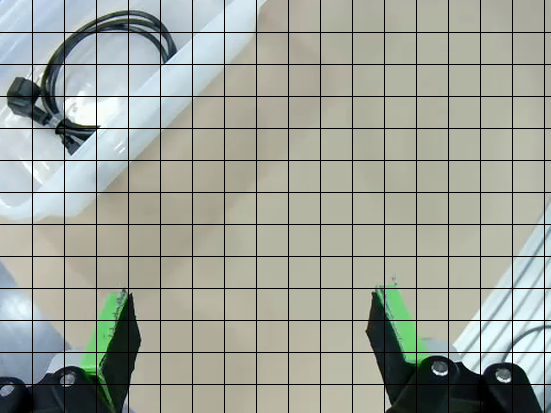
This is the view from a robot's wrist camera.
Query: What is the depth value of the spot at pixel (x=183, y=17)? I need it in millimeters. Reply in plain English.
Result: In camera coordinates, the spot at pixel (x=183, y=17) has a depth of 436 mm.
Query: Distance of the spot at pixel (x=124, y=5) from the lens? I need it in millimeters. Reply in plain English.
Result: From the viewpoint of this photo, the spot at pixel (x=124, y=5) is 433 mm away.
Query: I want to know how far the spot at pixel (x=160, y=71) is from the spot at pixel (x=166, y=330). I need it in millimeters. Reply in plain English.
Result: Going straight from the spot at pixel (x=160, y=71) to the spot at pixel (x=166, y=330) covers 241 mm.
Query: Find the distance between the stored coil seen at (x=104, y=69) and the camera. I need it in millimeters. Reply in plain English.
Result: The image puts the stored coil seen at (x=104, y=69) at a depth of 416 mm.
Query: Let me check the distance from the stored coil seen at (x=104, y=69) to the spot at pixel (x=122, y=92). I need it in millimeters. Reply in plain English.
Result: Measured point to point, the stored coil seen at (x=104, y=69) and the spot at pixel (x=122, y=92) are 40 mm apart.
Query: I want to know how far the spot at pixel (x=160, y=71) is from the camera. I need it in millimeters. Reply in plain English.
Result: The image puts the spot at pixel (x=160, y=71) at a depth of 313 mm.
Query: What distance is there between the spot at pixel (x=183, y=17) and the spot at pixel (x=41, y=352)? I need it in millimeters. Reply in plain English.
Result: The distance from the spot at pixel (x=183, y=17) to the spot at pixel (x=41, y=352) is 1267 mm.
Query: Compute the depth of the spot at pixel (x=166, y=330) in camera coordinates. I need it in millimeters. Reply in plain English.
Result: The distance from the camera to the spot at pixel (x=166, y=330) is 385 mm.
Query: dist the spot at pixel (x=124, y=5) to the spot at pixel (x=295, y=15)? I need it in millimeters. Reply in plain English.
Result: Going straight from the spot at pixel (x=124, y=5) to the spot at pixel (x=295, y=15) covers 202 mm.
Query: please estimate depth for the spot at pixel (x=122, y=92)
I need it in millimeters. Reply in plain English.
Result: Measured from the camera, the spot at pixel (x=122, y=92) is 412 mm away.
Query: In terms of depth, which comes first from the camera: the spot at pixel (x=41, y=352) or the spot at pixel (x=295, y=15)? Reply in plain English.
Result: Between the spot at pixel (x=41, y=352) and the spot at pixel (x=295, y=15), the one more in the foreground is the spot at pixel (x=295, y=15).
